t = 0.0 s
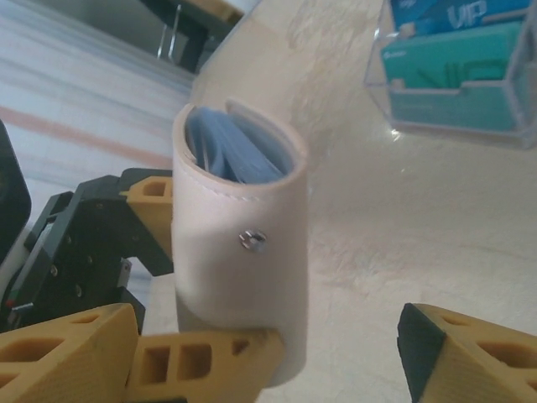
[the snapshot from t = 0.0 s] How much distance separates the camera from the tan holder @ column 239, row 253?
3.4 in
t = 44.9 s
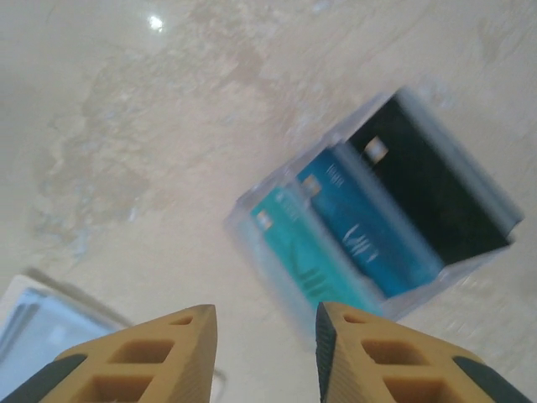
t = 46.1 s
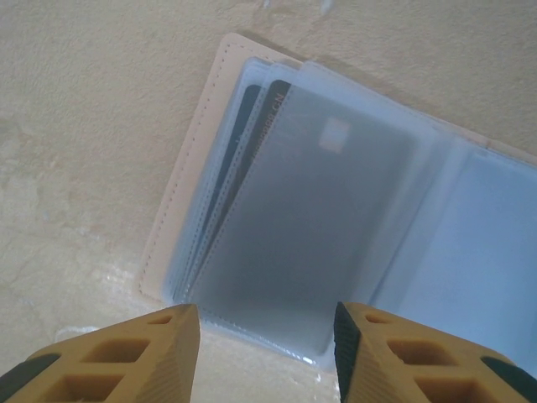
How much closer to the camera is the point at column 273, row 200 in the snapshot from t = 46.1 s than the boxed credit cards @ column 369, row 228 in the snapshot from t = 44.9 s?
2.3 in
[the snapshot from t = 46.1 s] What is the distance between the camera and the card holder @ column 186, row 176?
5.0 in
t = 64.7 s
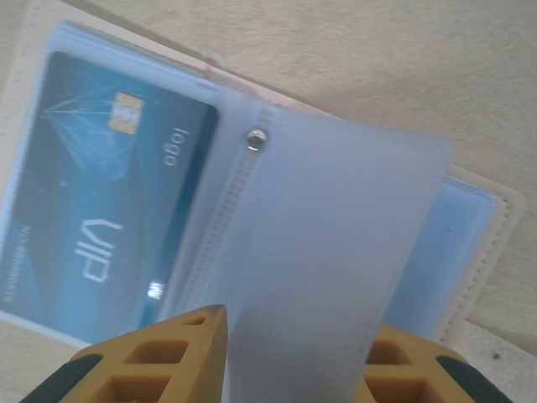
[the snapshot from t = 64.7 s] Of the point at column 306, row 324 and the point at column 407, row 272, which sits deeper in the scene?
the point at column 407, row 272
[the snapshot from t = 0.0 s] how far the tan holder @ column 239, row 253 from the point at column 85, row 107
33.5 in
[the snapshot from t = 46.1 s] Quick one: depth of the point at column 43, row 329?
5.5 in
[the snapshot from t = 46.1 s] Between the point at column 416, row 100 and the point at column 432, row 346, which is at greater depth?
the point at column 416, row 100
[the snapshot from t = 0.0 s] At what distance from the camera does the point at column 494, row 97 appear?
7.0 in
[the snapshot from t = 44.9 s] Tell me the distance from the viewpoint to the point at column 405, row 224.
6.7 in
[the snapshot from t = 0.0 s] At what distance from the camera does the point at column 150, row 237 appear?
6.5 in
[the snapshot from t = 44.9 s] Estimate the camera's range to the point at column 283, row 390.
8.4 in
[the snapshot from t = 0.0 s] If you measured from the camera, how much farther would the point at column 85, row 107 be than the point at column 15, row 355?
28.2 in
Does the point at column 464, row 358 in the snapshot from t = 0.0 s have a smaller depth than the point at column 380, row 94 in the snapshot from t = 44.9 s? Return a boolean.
true
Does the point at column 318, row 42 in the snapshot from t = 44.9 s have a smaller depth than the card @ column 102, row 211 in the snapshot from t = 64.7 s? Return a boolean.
false
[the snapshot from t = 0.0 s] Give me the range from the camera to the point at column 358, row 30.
13.4 in
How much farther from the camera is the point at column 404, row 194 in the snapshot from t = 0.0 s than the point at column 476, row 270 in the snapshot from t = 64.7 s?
5.8 in
